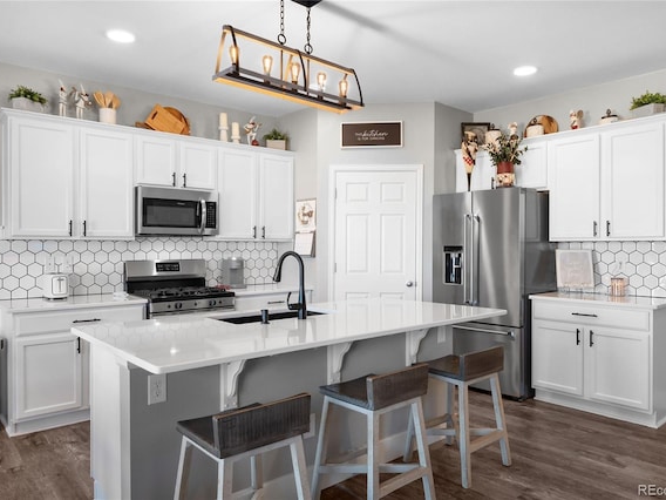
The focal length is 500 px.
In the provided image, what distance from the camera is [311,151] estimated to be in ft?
16.8

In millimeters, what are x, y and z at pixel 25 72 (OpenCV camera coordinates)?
(-2431, -1404, 3972)

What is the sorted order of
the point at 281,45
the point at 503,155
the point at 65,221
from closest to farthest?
the point at 281,45
the point at 65,221
the point at 503,155

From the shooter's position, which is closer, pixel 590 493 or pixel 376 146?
pixel 590 493

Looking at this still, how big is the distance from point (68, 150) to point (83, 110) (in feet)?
1.46

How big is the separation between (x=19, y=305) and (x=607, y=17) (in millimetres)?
4368

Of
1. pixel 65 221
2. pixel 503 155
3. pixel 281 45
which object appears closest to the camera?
pixel 281 45

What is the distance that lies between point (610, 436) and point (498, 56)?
283 cm

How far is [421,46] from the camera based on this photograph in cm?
357

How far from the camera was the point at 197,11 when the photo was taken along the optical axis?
120 inches

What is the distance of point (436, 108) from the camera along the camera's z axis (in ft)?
16.0

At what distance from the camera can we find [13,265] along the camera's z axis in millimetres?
3911

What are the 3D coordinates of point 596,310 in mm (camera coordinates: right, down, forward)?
(2033, 466, 3830)

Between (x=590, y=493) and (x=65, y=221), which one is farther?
(x=65, y=221)

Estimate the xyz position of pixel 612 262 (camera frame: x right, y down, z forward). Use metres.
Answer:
(2.41, 0.11, 4.28)

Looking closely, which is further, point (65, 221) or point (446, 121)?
point (446, 121)

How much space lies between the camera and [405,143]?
16.1 ft

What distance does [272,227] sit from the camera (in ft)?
16.8

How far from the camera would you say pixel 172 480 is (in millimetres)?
2125

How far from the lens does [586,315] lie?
3.88 m

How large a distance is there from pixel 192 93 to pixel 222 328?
3.01m

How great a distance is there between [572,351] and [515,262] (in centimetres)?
83

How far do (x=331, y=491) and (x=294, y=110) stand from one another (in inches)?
151
